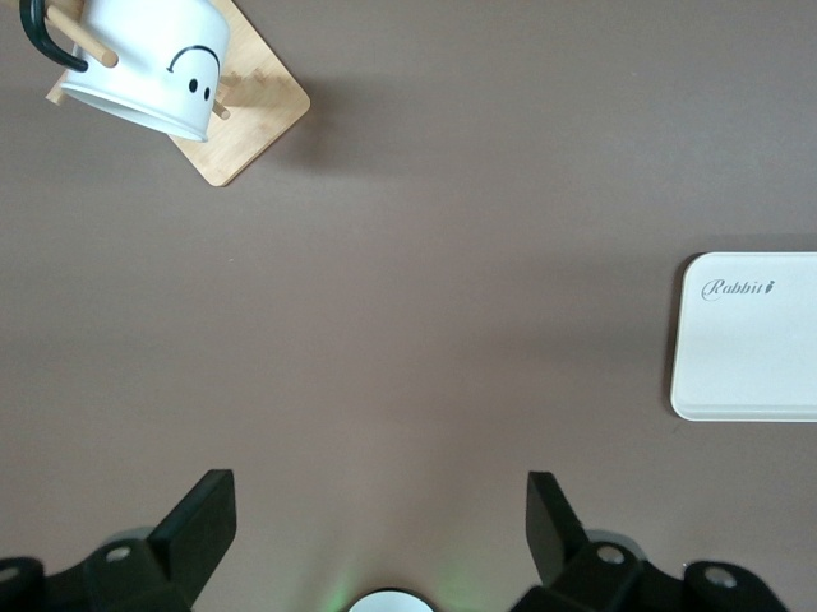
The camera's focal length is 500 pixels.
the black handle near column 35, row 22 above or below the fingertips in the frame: Above.
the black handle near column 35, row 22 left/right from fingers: 8.3in to the left.
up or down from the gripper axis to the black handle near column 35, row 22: Up.
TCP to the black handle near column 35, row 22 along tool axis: 5.7in.
